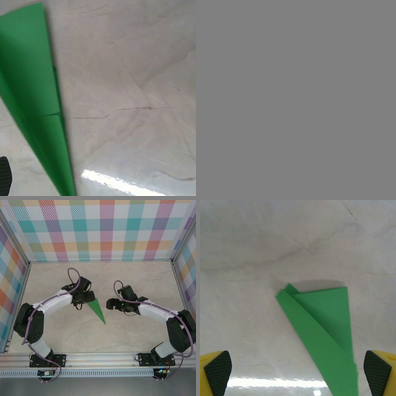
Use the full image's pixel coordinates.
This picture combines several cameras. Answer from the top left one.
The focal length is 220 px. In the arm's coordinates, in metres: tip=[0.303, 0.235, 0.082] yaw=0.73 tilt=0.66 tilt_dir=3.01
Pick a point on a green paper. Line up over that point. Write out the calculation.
Green paper: at (29, 97)
Spot straight below the gripper: (149, 136)
Error right in the picture ≈ -0.118 m
Error up in the picture ≈ 0.028 m
Picture right, in the arm's axes = (cos(yaw), sin(yaw)) = (cos(0.73), sin(0.73)) = (0.745, 0.667)
Picture up, in the arm's axes = (-sin(yaw), cos(yaw)) = (-0.667, 0.745)
Move = error right × picture right + error up × picture up = -0.118 × (0.745, 0.667) + 0.028 × (-0.667, 0.745) = (-0.107, -0.058) m
New position = tip + move = (0.303, 0.235) + (-0.107, -0.058) = (0.196, 0.177) m
Length of the move = √((-0.107)² + (-0.058)²) = 0.122 m
Already lined up (within 0.02 m)? 0.122 ≥ 0.02, so no
